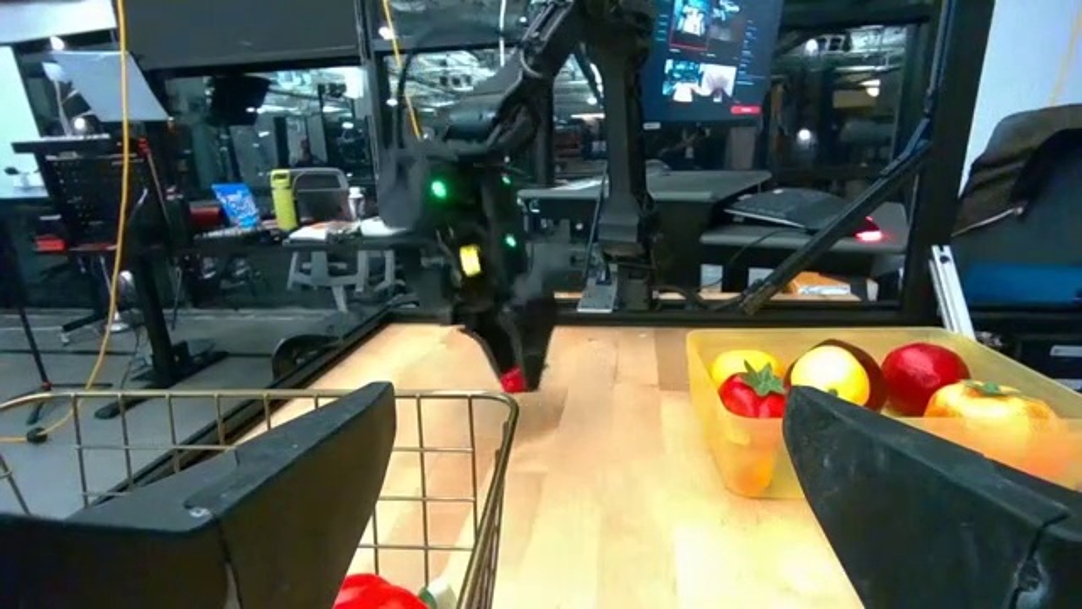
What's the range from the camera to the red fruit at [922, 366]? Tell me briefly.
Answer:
From where the picture was taken, the red fruit at [922, 366] is about 39.9 centimeters away.
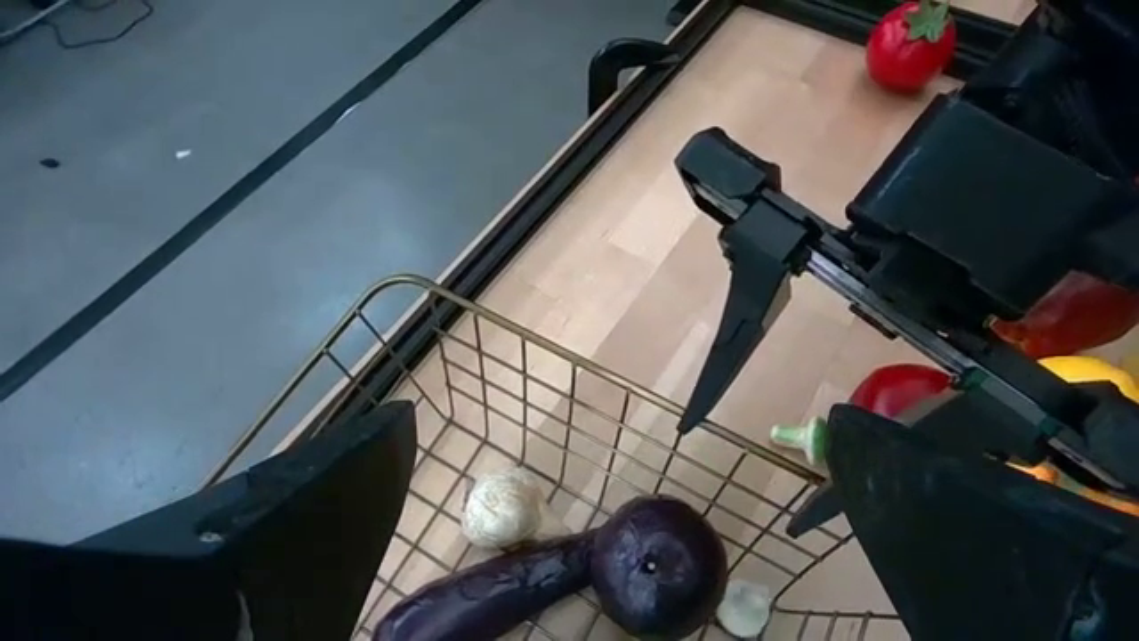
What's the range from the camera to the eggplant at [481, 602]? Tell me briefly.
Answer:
From where the picture was taken, the eggplant at [481, 602] is about 29.7 centimeters away.
